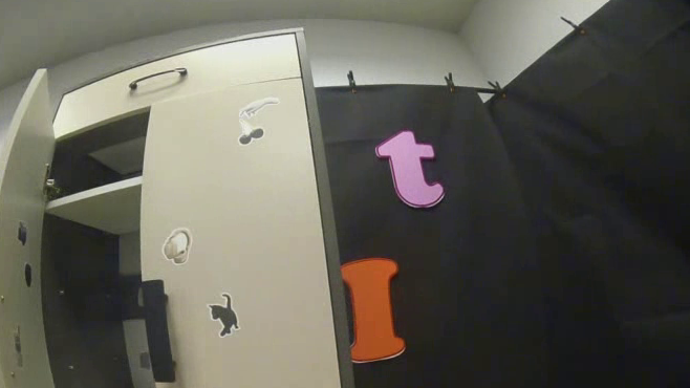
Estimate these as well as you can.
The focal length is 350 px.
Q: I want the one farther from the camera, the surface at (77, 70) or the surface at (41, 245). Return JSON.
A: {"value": "surface at (77, 70)"}
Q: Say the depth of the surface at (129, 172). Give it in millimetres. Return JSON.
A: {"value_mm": 734}
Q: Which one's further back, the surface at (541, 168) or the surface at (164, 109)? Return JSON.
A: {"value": "surface at (541, 168)"}
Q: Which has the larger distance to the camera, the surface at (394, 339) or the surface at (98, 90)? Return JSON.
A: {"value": "surface at (394, 339)"}
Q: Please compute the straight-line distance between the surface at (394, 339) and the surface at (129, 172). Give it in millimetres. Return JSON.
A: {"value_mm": 871}
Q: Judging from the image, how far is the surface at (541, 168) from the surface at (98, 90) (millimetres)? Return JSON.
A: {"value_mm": 1200}
